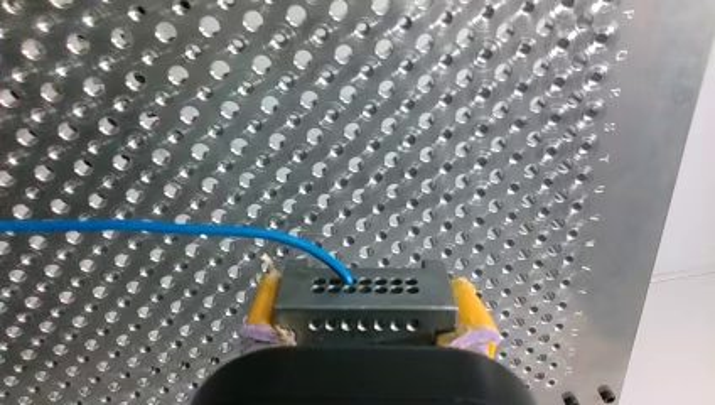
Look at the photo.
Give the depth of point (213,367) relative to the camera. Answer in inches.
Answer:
about 13.6 in
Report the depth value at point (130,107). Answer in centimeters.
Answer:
about 25.0 cm
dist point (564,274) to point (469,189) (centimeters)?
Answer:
about 9.9 cm
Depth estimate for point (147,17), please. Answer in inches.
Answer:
about 9.1 in
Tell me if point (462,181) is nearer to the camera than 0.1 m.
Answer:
no
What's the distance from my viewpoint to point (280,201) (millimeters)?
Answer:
about 286 mm
